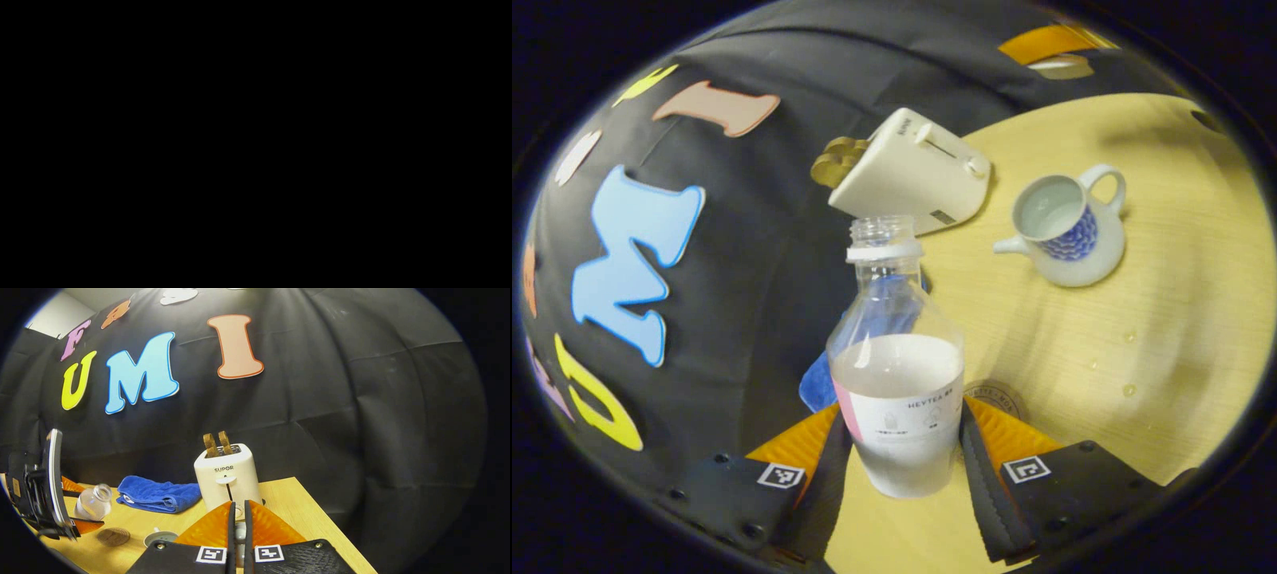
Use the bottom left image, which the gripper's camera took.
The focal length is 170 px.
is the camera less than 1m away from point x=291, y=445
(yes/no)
yes
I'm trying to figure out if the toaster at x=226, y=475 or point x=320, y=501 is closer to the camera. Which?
the toaster at x=226, y=475
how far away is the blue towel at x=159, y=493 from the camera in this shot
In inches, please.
16.6in
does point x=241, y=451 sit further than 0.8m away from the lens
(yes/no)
no
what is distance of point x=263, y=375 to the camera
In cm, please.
54.7cm
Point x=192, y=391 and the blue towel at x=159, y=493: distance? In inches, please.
15.7in
